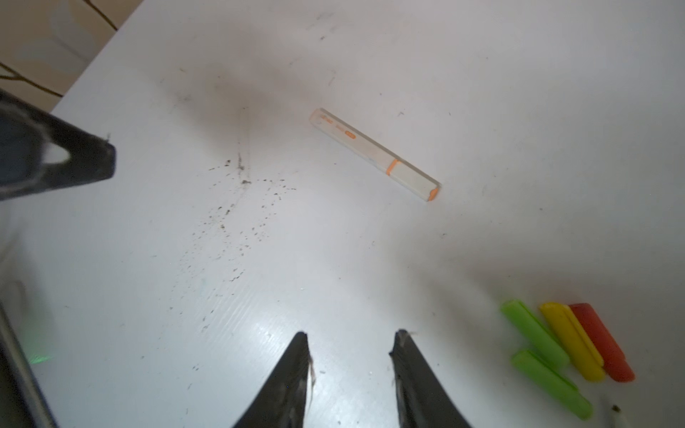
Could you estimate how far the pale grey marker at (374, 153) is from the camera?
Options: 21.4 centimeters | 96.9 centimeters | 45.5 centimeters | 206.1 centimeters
21.4 centimeters

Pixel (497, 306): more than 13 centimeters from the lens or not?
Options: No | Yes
Yes

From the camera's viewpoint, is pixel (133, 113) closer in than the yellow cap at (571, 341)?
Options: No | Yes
No

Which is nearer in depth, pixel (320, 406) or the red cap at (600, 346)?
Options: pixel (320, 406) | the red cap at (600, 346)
the red cap at (600, 346)

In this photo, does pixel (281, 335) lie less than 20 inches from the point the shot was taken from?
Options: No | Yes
Yes

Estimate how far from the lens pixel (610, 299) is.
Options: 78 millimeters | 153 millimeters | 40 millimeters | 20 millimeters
153 millimeters

